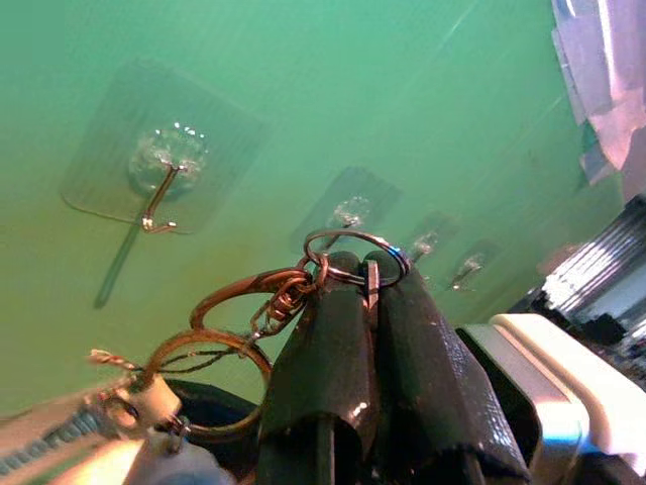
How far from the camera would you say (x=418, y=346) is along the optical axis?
65mm

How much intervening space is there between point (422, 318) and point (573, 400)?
0.049m

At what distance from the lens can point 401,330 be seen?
6.9cm

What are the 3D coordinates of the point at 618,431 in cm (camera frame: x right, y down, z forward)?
(6.2, 4.1, 8.7)

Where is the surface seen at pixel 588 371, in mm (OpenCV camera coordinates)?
(62, 31, 96)

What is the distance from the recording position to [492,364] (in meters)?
0.101

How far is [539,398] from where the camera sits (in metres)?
0.090

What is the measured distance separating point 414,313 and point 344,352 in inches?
0.60

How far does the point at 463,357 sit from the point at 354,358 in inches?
0.70

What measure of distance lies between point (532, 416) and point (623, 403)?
21 millimetres

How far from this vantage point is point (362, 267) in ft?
0.286

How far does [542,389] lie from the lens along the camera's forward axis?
9.3cm

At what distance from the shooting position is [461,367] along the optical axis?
0.208 ft

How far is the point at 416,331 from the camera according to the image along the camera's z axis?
6.8 centimetres

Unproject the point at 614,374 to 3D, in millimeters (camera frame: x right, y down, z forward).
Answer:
(69, 32, 98)

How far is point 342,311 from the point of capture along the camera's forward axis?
0.072 m

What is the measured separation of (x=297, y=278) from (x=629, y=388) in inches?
3.20
